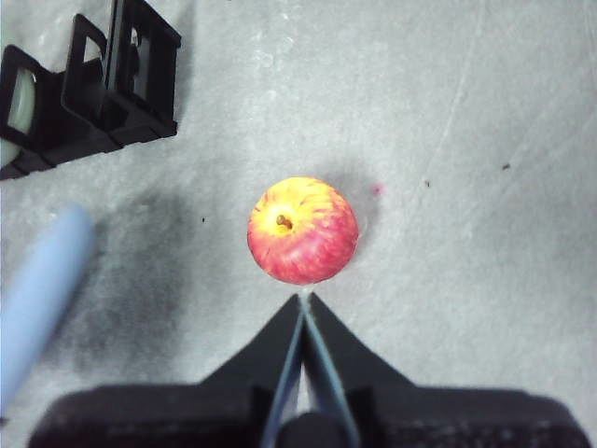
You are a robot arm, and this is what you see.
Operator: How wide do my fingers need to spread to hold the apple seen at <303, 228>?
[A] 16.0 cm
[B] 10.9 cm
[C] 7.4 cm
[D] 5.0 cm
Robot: [C] 7.4 cm
